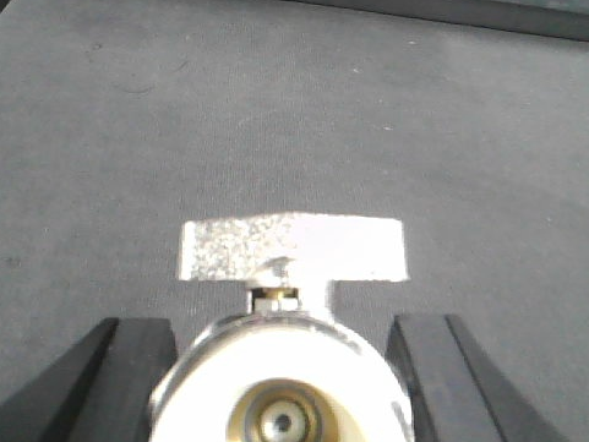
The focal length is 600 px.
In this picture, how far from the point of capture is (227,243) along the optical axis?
125mm

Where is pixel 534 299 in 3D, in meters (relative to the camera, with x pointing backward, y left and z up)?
(-0.494, -0.187, -0.061)

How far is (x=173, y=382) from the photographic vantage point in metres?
0.100

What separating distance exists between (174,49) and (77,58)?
0.107 metres

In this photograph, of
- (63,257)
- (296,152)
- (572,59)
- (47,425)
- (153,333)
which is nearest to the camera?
(47,425)

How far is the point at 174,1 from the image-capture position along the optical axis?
2.522 ft

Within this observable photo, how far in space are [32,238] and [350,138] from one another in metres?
0.316

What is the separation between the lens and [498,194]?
593 millimetres

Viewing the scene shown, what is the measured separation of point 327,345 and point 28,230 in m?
0.410

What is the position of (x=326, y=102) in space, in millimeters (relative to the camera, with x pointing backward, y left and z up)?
(-659, -35, 129)

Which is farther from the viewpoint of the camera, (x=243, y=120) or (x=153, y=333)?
(x=243, y=120)

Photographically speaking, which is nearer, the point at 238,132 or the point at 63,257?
the point at 63,257

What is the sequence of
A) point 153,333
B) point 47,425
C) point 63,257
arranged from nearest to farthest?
point 47,425
point 153,333
point 63,257

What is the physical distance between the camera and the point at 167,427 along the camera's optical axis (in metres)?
0.095

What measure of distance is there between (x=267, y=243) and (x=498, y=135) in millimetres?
605

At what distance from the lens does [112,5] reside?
736 mm

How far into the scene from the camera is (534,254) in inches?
21.12

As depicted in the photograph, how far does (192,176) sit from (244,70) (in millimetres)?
198

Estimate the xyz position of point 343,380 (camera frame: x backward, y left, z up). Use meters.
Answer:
(-0.100, -0.008, -0.025)

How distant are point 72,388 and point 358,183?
0.487 metres

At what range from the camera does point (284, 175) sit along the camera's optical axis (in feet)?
1.821

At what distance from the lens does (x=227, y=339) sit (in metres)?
0.102

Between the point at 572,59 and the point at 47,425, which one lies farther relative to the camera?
the point at 572,59
